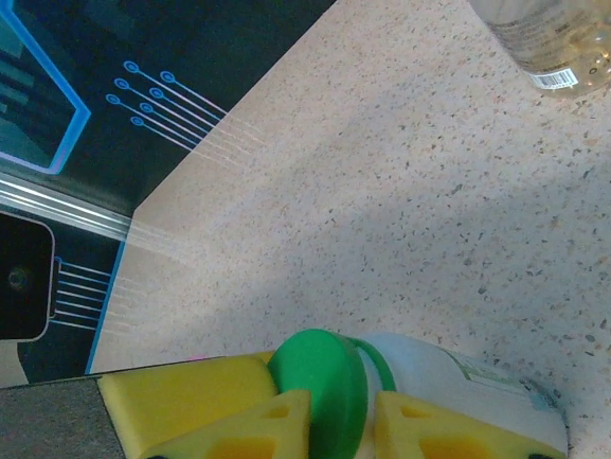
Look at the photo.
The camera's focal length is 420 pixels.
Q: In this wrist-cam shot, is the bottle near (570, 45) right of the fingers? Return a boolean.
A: true
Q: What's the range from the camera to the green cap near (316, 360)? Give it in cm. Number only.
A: 10.1
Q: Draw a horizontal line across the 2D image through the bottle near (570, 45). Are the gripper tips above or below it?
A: below
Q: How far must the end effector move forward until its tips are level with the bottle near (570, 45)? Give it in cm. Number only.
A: 11.6
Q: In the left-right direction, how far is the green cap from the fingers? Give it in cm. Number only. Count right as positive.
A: -0.7
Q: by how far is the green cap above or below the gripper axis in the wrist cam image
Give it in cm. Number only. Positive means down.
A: -0.5
